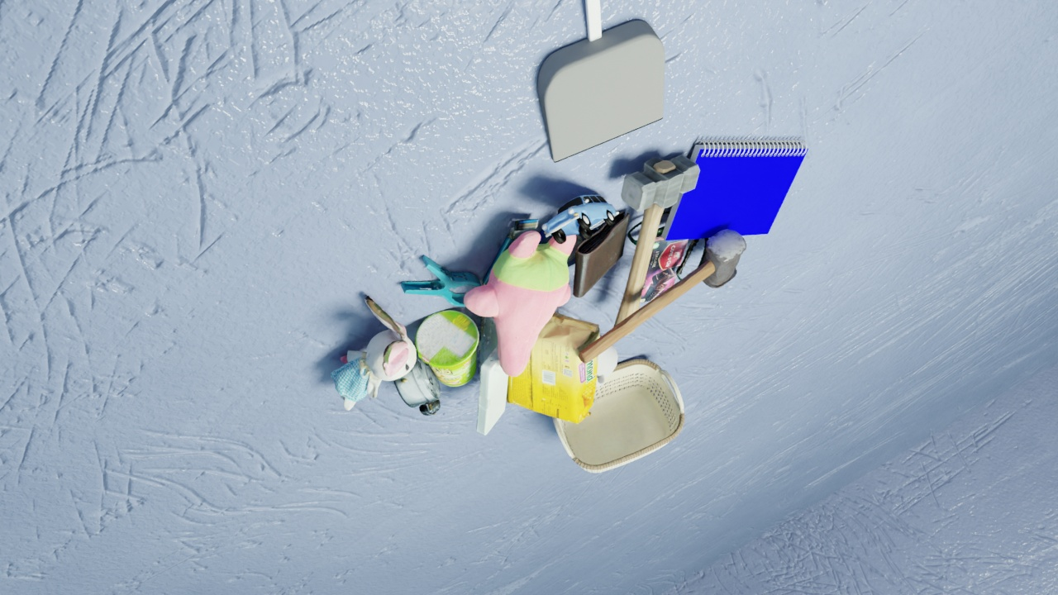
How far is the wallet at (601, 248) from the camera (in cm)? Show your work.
Endpoints: (626, 210), (574, 296)
Actual span ≈ 15.4 cm
Apparent span = sqrt((626 - 574)^2 + (296 - 210)^2) = 100 px
Focal length ≈ 760 px
Depth = focal length * actual span / apparent span = 760 * 15.4 / 100 = 117.0 cm
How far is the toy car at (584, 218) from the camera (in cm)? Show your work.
Endpoints: (547, 237), (598, 195)
Actual span ≈ 9.3 cm
Apparent span = sqrt((598 - 547)^2 + (237 - 195)^2) = 66 px
Depth = focal length * actual span / apparent span = 760 * 9.3 / 66 = 107.1 cm
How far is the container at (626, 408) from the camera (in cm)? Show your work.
Endpoints: (575, 463), (671, 377)
Actual span ≈ 25.5 cm
Apparent span = sqrt((671 - 575)^2 + (463 - 377)^2) = 129 px
Depth = focal length * actual span / apparent span = 760 * 25.5 / 129 = 150.2 cm
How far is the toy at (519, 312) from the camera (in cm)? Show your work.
Endpoints: (575, 236), (498, 357)
Actual span ≈ 21.2 cm
Apparent span = sqrt((575 - 498)^2 + (357 - 236)^2) = 143 px
Depth = focal length * actual span / apparent span = 760 * 21.2 / 143 = 112.7 cm
